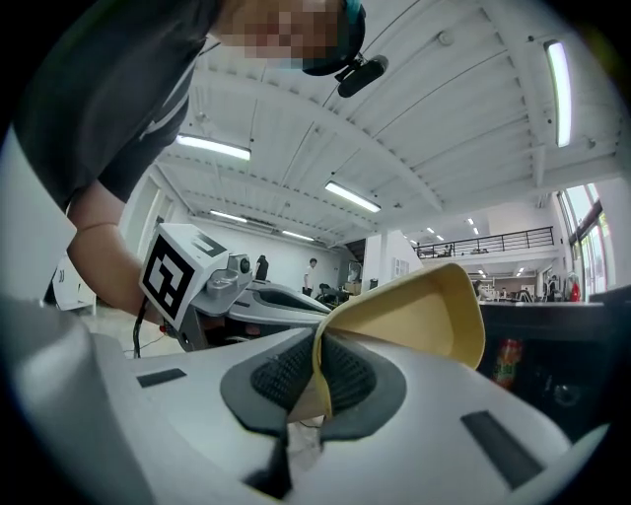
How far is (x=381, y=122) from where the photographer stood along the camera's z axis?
1508 millimetres

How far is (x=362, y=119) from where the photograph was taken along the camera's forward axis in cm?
151.7

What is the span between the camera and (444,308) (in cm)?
13.4

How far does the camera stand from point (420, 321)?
0.428 feet

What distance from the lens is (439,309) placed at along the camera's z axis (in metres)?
0.133

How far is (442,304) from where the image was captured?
134 mm

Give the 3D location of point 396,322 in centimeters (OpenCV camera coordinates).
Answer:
(7.6, 7.0, 12.6)

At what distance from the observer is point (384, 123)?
1.516 metres

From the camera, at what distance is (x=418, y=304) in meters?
0.130

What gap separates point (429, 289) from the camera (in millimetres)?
132
